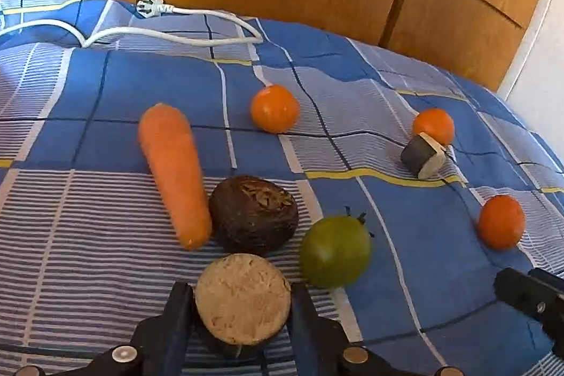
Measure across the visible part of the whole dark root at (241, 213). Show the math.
Physical size ≈ 4.1 cm
Opposite edges: (209, 210), (298, 221)
Size in the image = √((298 − 209)² + (221 − 210)²) = 90 px
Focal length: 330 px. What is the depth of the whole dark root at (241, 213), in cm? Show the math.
Distance = focal length × physical size / size in the image = 330 × 4.1 / 90 = 15.0 cm
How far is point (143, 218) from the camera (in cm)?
15.4
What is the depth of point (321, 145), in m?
0.23
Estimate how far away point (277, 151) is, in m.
0.21
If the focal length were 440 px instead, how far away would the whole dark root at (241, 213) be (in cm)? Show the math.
Distance = focal length × physical size / size in the image = 440 × 4.1 / 90 = 20.0 cm
